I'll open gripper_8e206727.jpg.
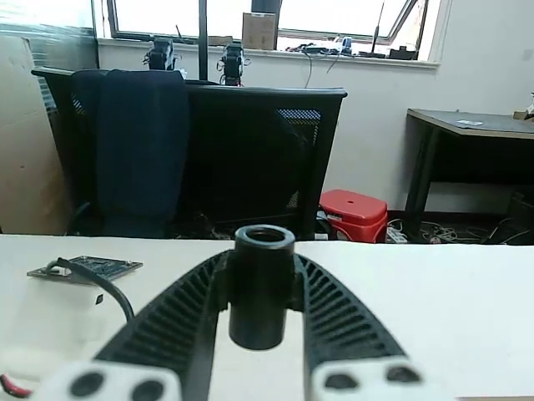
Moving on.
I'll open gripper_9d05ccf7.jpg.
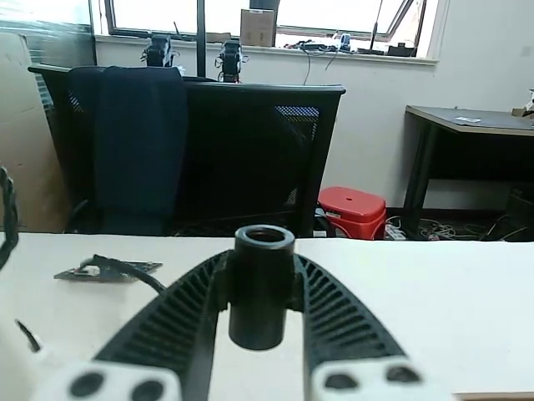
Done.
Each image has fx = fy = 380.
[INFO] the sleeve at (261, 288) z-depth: 0.13 m
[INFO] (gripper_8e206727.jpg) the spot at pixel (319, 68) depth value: 2.47 m
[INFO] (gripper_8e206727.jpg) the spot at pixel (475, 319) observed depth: 0.42 m
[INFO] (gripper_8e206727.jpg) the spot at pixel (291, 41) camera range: 2.84 m
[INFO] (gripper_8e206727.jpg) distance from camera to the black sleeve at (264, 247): 0.12 m
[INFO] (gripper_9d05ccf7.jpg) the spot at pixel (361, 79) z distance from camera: 2.49 m
